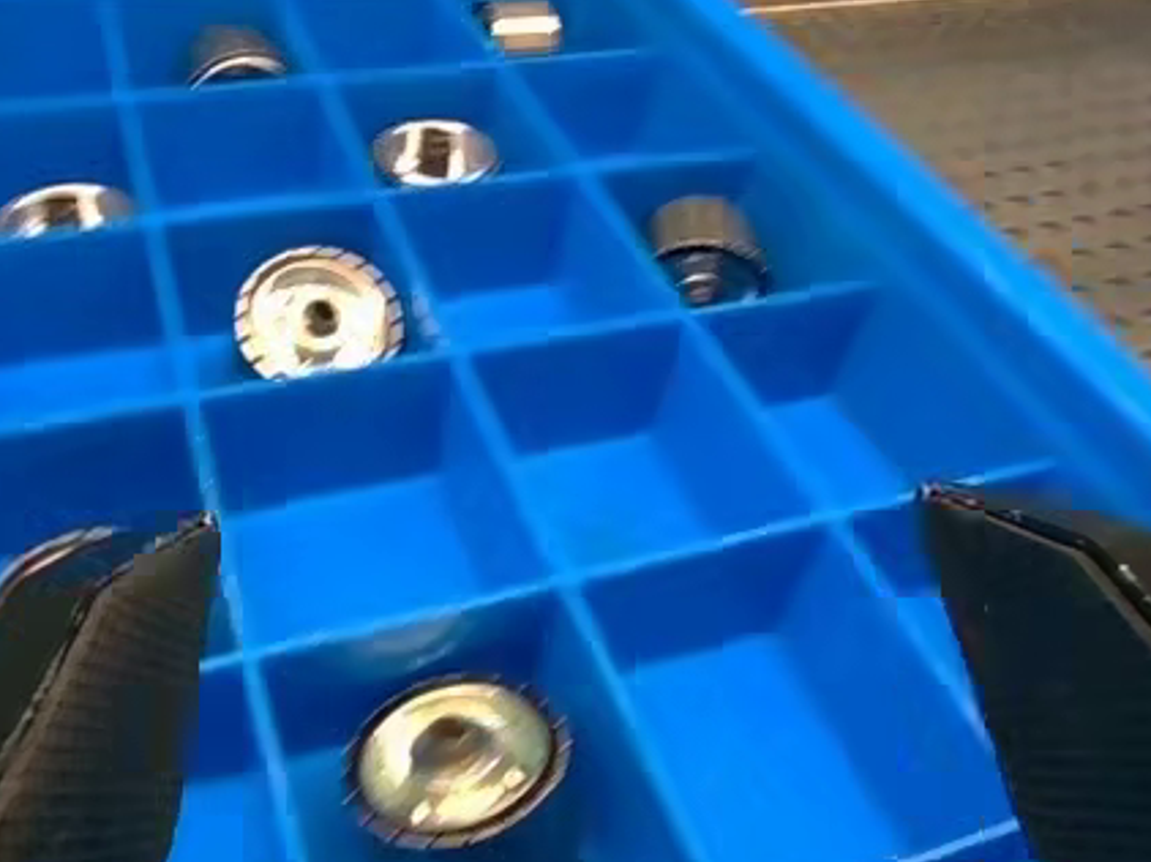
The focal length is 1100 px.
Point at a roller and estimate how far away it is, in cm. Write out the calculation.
Pixel: (454, 756)
Opposite edges: (355, 812), (576, 812)
Size in pixels = 576 - 355 = 221 px
True size ≈ 3.3 cm
Depth = focal length · true size / size in pixels = 1100 · 3.3 / 221 = 16.4 cm
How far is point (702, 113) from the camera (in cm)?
29.0
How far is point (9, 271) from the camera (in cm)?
22.4
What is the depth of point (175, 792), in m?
0.090
